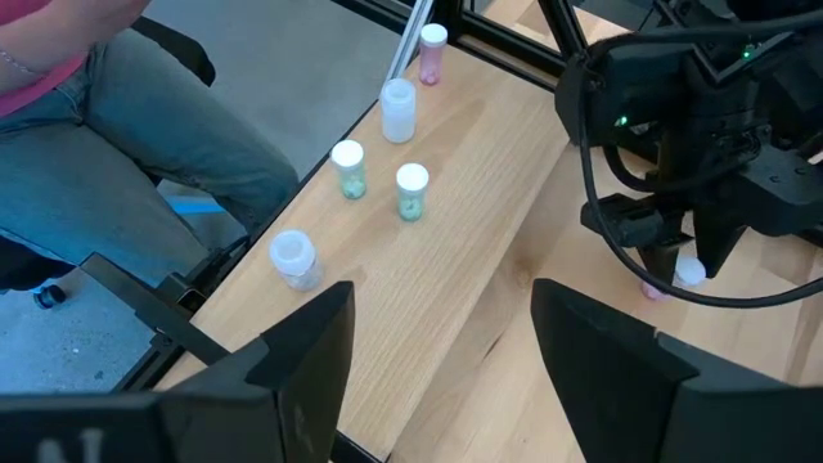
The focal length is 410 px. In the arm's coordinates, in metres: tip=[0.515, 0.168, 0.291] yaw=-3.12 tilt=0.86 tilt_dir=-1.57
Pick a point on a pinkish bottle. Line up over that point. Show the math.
Pinkish bottle: at (691, 273)
Going straight down, the gripper lands at: (421, 406)
Error right in the picture: about 0.237 m
Error up in the picture: about 0.102 m
Picture right, in the arm's axes = (cos(yaw), sin(yaw)) = (cos(-3.12), sin(-3.12)) = (-1.000, -0.022)
Picture up, in the arm's axes = (-sin(yaw), cos(yaw)) = (0.022, -1.000)
Move = error right * picture right + error up * picture up = 0.237 * (-1.000, -0.022) + 0.102 * (0.022, -1.000) = (-0.235, -0.107) m
New position = tip + move = (0.515, 0.168) + (-0.235, -0.107) = (0.280, 0.061) m
Length of the move = sqrt((-0.235)^2 + (-0.107)^2) = 0.258 m
Already lined up (within 0.02 m)? 0.258 >= 0.02, so no
